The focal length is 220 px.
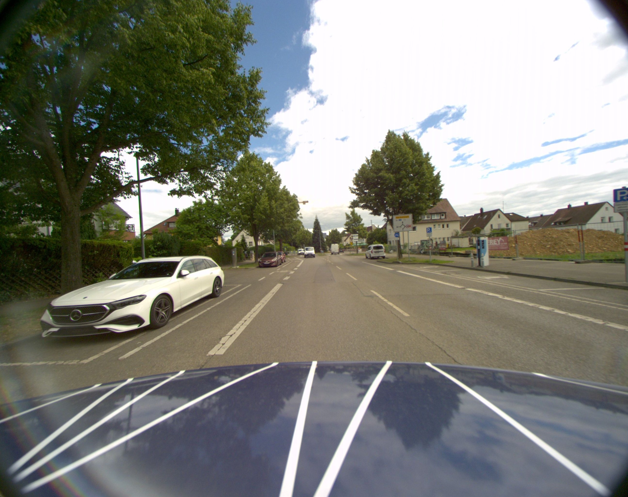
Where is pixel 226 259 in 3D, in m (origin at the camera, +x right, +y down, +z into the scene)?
(-10.03, 1.01, 24.99)

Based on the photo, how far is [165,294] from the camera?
495 cm

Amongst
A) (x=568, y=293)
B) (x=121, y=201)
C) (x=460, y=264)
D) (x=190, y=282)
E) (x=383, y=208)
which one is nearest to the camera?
(x=190, y=282)

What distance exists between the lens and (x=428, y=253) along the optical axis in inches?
1064

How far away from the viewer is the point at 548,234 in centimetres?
2578

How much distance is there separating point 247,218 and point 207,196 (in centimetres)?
1288

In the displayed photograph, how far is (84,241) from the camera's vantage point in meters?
17.8

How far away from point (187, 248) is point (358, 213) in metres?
33.7

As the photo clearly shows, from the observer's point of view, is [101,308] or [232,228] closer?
[101,308]

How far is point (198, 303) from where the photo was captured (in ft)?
20.8

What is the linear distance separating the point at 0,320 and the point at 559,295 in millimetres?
14771

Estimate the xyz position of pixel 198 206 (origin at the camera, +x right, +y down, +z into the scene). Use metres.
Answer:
(-11.52, -4.34, 21.66)

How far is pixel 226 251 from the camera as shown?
25041mm

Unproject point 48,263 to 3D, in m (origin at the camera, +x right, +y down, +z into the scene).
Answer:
(-10.01, 0.48, 8.26)

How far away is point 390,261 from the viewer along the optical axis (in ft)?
65.7

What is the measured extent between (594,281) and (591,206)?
7200 centimetres

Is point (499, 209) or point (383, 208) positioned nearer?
point (383, 208)

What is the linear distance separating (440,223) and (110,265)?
57871 millimetres

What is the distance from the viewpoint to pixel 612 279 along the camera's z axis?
7.66 m

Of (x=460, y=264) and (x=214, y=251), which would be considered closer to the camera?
(x=460, y=264)

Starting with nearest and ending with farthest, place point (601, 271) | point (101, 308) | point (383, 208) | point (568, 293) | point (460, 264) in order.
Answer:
point (101, 308) → point (568, 293) → point (601, 271) → point (460, 264) → point (383, 208)

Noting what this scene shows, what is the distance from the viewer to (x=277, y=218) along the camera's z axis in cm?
2418

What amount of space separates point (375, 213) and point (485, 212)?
164 ft
